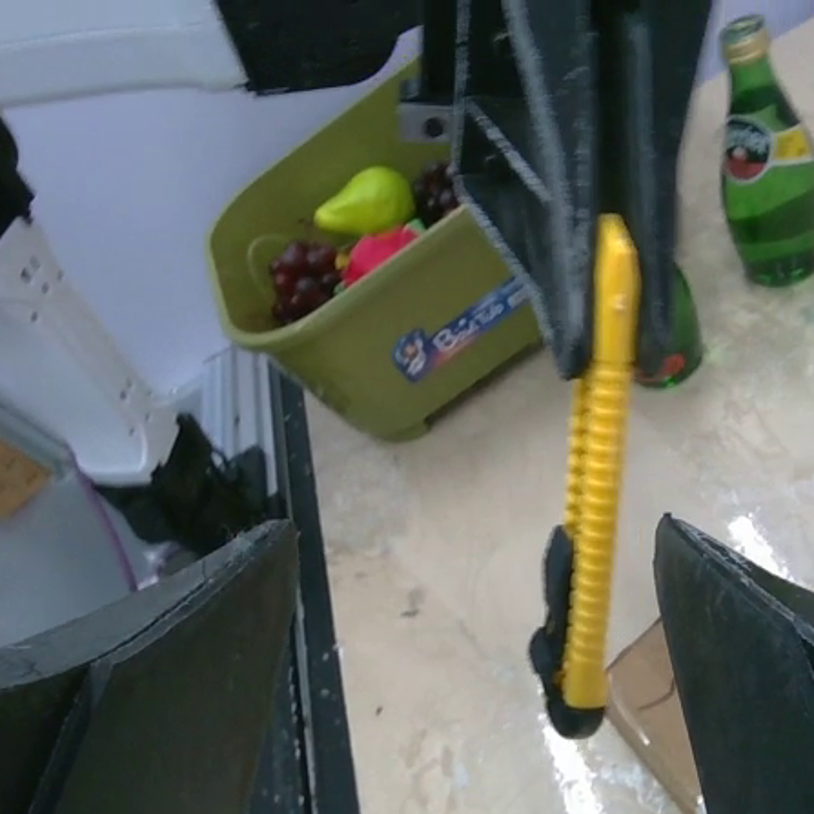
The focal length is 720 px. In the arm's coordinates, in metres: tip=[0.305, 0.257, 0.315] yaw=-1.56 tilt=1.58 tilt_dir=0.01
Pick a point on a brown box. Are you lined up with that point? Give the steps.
Brown box: at (643, 709)
Going straight down, the gripper lands at: (533, 601)
Gap right in the image ≈ -0.024 m (measured in the arm's xy plane; from this camera angle, the point appears right of the landing spot)
Gap up in the image ≈ 0.041 m (measured in the arm's xy plane; from this camera angle, the point appears below the landing spot)
Image right, in the arm's axes = (cos(yaw), sin(yaw)) = (cos(-1.56), sin(-1.56)) = (0.011, -1.000)
Image up, in the arm's axes = (-sin(yaw), cos(yaw)) = (1.000, 0.011)
Move = gap right × image right + gap up × image up = -0.024 × (0.011, -1.000) + 0.041 × (1.000, 0.011) = (0.041, 0.024) m
Goal = tip + move = (0.305, 0.257) + (0.041, 0.024) = (0.346, 0.281) m
Length of the move = √(0.041² + 0.024²) = 0.048 m
Lined up (within 0.02 m)? 0.048 ≥ 0.02, so no
